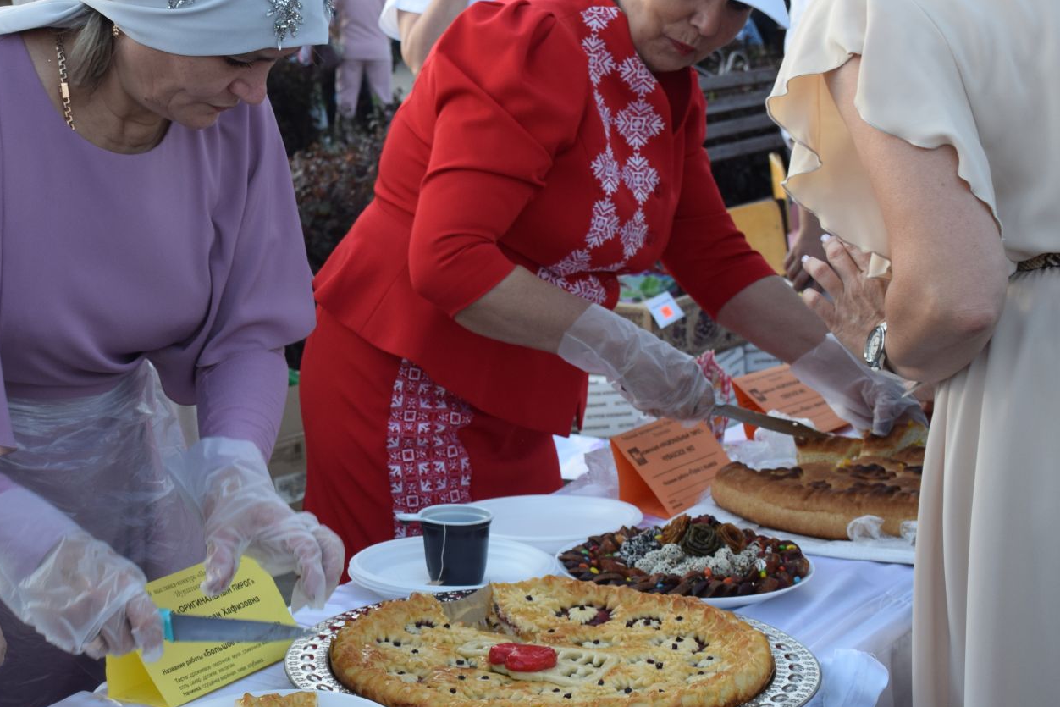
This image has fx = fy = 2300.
### Need the closer of the large round pie @ column 586, row 671 and the platter of sweets @ column 692, row 560 to the camera.
the large round pie

